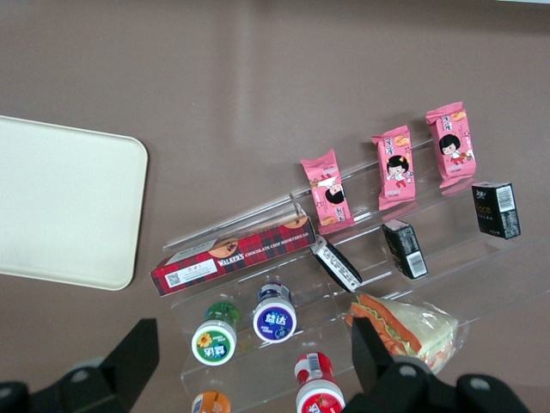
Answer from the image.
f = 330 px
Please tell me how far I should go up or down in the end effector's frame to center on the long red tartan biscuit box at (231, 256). Down 5.6 centimetres.
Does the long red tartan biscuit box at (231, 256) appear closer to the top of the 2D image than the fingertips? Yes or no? Yes.
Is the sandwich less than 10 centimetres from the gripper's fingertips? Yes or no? No.
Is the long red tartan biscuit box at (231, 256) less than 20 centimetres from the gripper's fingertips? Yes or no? No.
